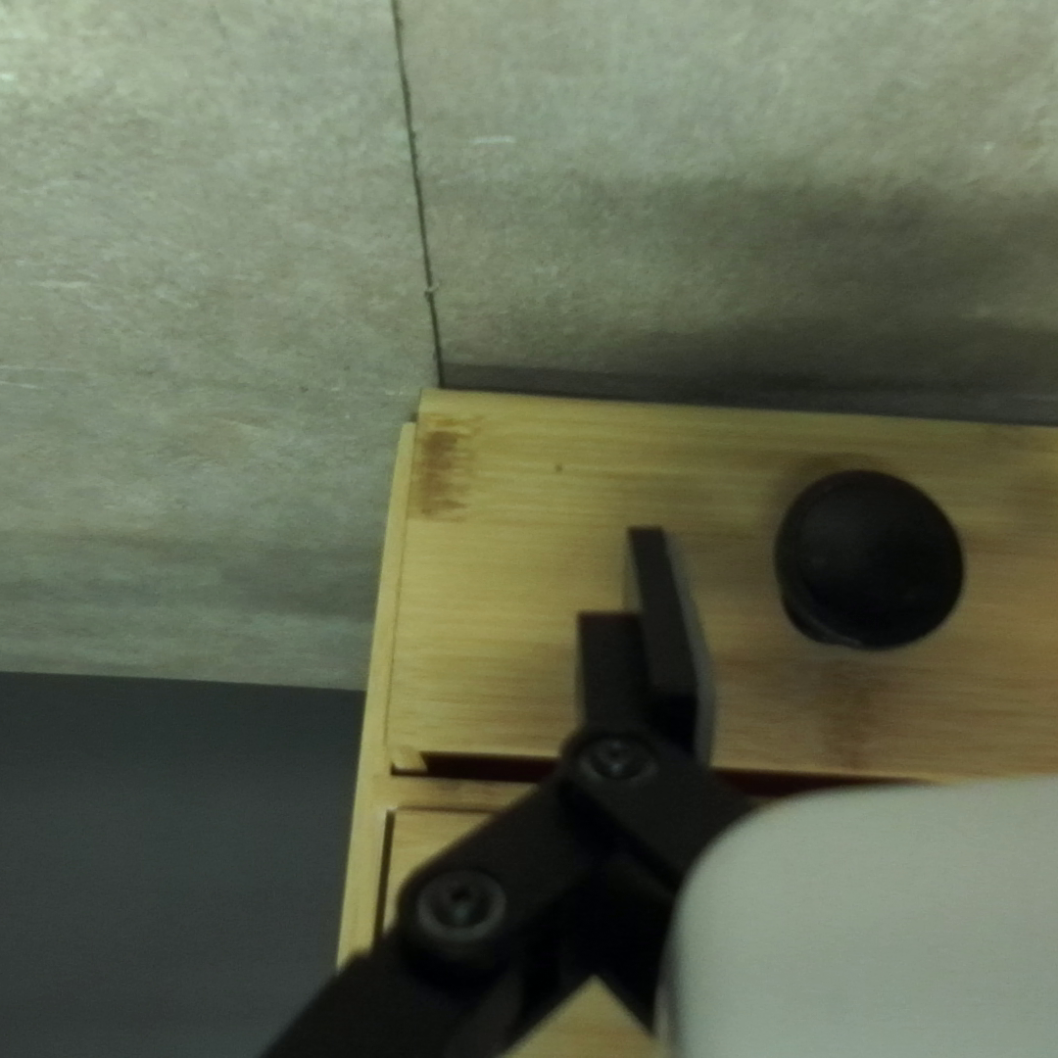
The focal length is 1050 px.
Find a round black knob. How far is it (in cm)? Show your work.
Pixel: (871, 567)
Endpoints: (776, 559), (962, 559)
Size in pixels = 962 - 776 = 186 px
Real size ≈ 3.3 cm
Depth = focal length * real size / size in pixels = 1050 * 3.3 / 186 = 18.6 cm
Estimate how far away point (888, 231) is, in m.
0.167
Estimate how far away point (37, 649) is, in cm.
45.9
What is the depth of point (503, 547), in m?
0.202
